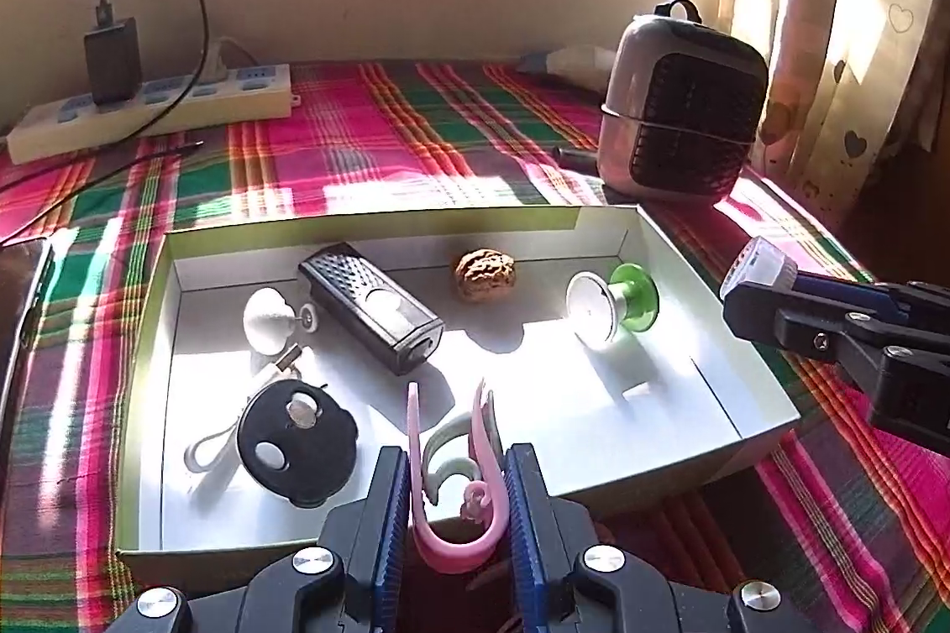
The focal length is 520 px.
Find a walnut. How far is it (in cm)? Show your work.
Position in the image: (485, 275)
Edge pixels: (453, 280), (515, 269)
Apparent size = sqrt((515 - 453)^2 + (280 - 269)^2) = 63 px
True size ≈ 2.8 cm
Distance = focal length * true size / apparent size = 520 * 2.8 / 63 = 23.1 cm
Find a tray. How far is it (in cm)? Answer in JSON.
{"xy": [681, 404], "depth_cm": 21.8}
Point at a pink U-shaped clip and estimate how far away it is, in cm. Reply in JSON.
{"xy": [485, 506], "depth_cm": 11.0}
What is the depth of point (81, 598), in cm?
12.2
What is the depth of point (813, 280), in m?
0.15
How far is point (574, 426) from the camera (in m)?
0.20
